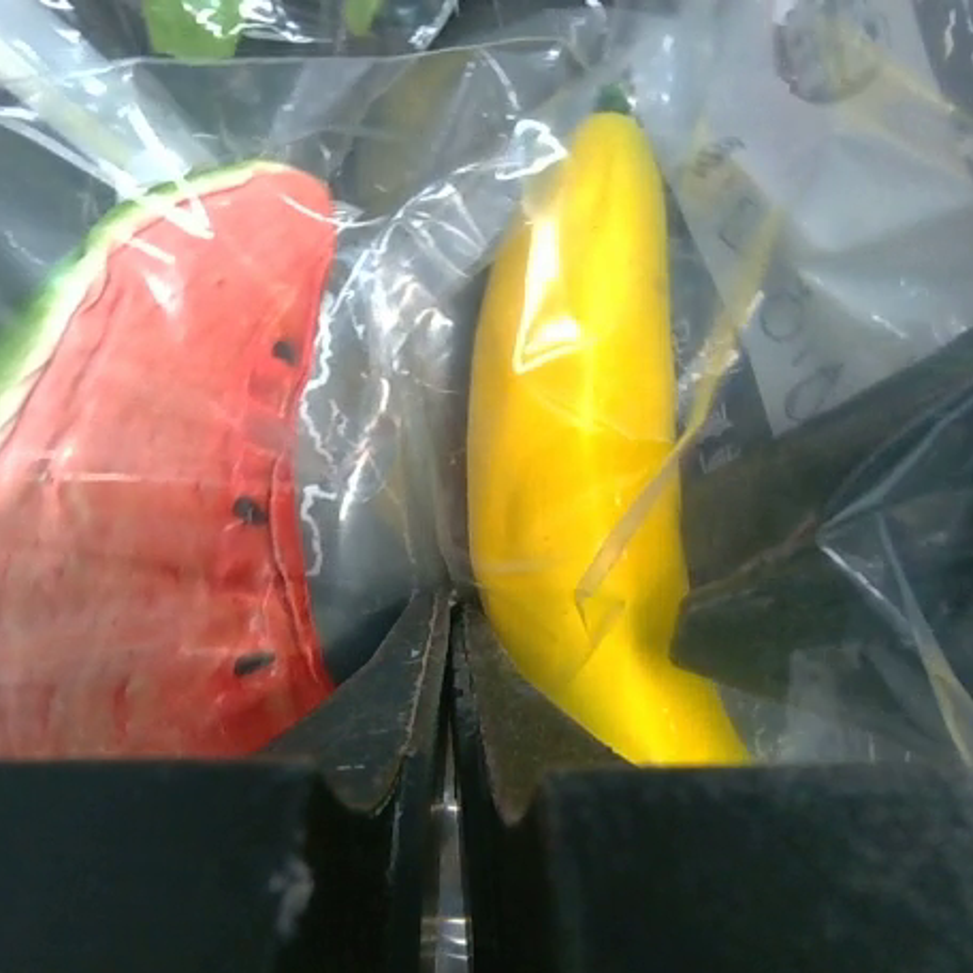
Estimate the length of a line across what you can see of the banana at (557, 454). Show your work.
Real span ≈ 3.4 cm
Edge pixels: (467, 468), (676, 436)
Apparent span = √((676 − 467)² + (468 − 436)²) = 211 px
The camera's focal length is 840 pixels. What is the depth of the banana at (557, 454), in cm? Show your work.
Distance from the camera = focal length × real span / apparent span = 840 × 3.4 / 211 = 13.5 cm
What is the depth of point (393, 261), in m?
0.142
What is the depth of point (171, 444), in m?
0.117
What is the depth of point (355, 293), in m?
0.140
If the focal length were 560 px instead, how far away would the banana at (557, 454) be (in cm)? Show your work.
Distance from the camera = focal length × real span / apparent span = 560 × 3.4 / 211 = 9.0 cm
